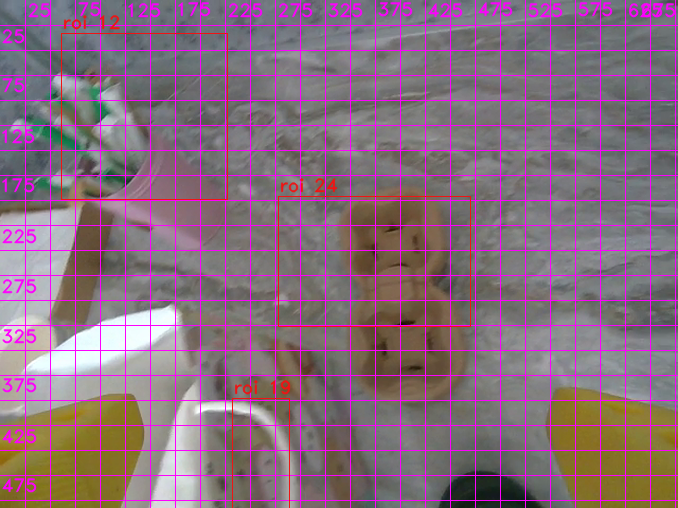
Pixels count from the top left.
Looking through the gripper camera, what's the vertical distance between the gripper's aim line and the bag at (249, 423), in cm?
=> 12.5 down
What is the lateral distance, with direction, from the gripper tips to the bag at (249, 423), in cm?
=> 5.5 to the left
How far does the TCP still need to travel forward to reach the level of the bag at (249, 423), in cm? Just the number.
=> 11.0
